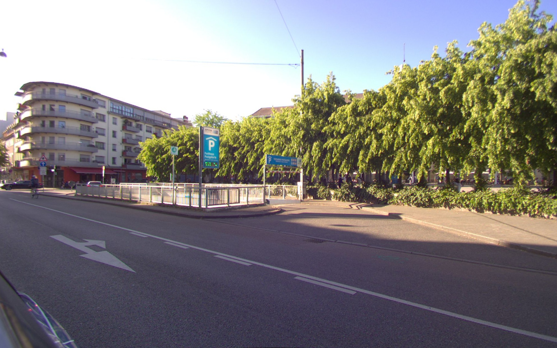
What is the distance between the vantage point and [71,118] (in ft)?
171

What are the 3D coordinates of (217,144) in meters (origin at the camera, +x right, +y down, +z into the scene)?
(-2.90, -1.40, 14.84)

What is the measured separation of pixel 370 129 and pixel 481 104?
19.2ft

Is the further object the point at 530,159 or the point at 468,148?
the point at 468,148

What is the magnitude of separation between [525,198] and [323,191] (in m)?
11.0

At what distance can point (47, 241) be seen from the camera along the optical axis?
22.9 feet

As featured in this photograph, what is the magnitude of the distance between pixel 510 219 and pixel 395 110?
7.06m

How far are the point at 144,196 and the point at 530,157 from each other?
60.8 feet

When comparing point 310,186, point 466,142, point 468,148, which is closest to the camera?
point 468,148

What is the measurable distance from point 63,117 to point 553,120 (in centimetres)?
6308

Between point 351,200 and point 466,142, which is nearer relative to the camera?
point 466,142

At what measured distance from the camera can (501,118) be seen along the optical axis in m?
10.6

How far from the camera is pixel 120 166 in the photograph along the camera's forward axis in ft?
210

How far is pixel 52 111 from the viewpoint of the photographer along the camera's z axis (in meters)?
55.2

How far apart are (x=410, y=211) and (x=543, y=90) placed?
610 cm

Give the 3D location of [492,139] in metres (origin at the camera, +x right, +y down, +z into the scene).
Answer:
(8.16, -1.20, 10.80)

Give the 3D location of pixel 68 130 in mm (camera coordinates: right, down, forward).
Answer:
(-37573, -7625, 52811)

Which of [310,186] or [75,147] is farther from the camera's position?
[75,147]

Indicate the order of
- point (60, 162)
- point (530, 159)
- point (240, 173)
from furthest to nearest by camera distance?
point (60, 162)
point (240, 173)
point (530, 159)

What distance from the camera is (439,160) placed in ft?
44.9

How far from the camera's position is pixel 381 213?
13016mm

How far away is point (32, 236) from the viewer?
7.71m

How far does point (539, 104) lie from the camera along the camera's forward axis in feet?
33.3
